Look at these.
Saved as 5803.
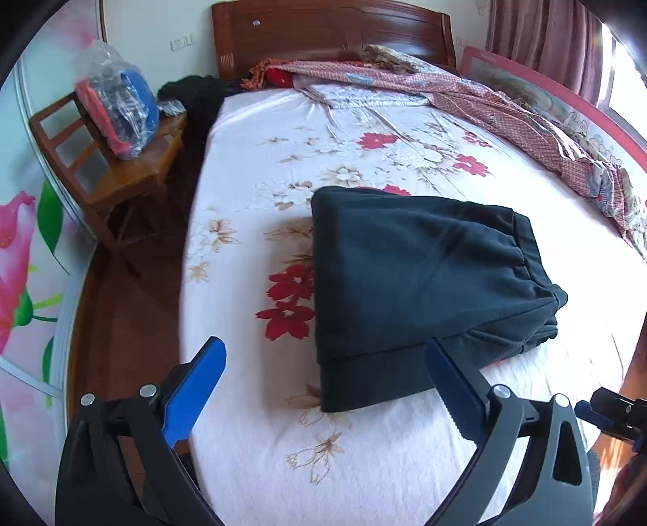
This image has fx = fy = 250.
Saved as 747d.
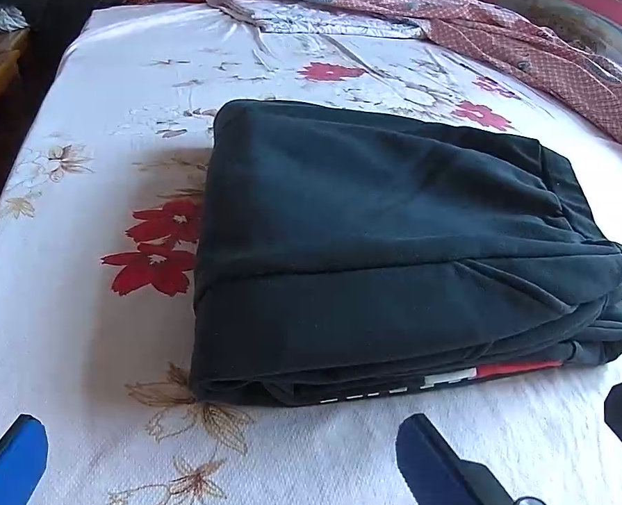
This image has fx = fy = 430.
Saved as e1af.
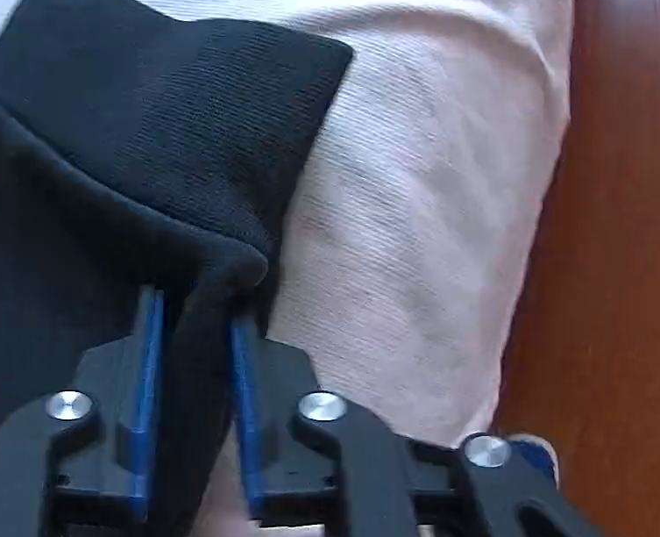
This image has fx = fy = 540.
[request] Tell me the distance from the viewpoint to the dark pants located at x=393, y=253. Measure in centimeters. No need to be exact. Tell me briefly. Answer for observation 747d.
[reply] Somewhere near 19 cm.
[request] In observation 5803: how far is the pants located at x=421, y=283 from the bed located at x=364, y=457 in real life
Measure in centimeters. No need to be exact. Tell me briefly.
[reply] roughly 17 cm
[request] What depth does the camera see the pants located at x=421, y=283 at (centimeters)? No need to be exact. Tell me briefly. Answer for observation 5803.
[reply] Roughly 22 cm.
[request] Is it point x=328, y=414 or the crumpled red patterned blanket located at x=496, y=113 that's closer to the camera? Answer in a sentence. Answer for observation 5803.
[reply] That's point x=328, y=414.
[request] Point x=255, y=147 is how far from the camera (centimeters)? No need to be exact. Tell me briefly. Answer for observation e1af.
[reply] 12 cm from the camera.
